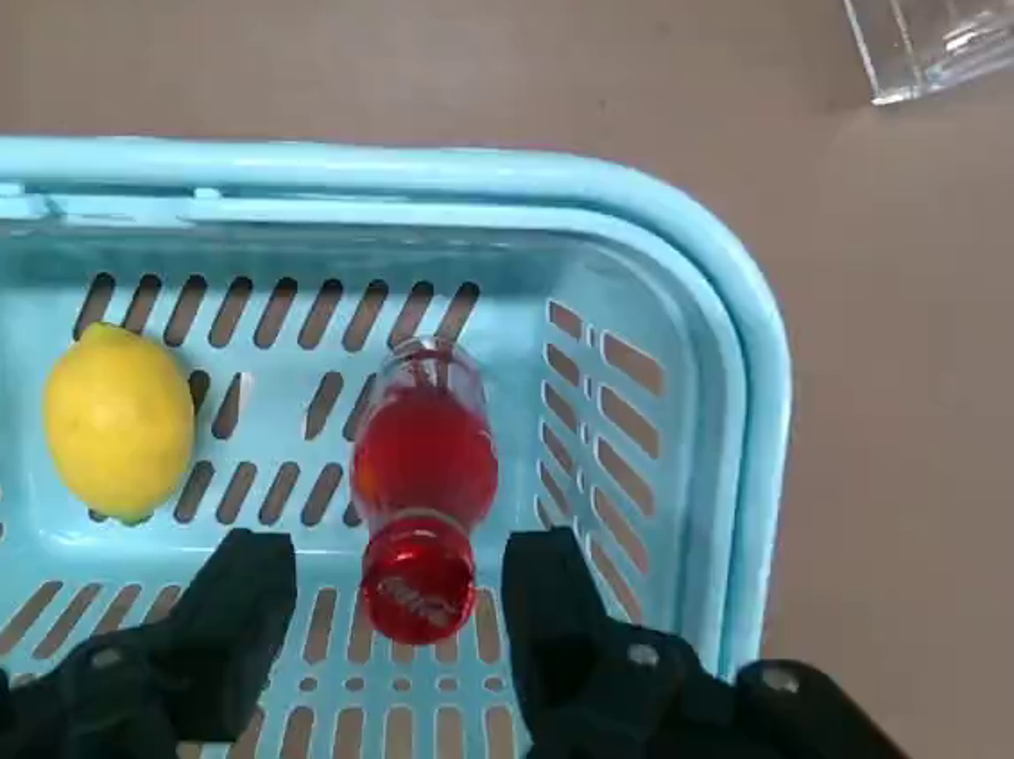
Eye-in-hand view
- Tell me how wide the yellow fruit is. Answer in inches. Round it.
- 3 in
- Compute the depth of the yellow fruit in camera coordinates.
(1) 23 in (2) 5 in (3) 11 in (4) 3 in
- 3
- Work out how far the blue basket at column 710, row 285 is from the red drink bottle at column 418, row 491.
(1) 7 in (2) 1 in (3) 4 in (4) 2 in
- 3
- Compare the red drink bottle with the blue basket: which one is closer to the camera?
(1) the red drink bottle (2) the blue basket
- 2
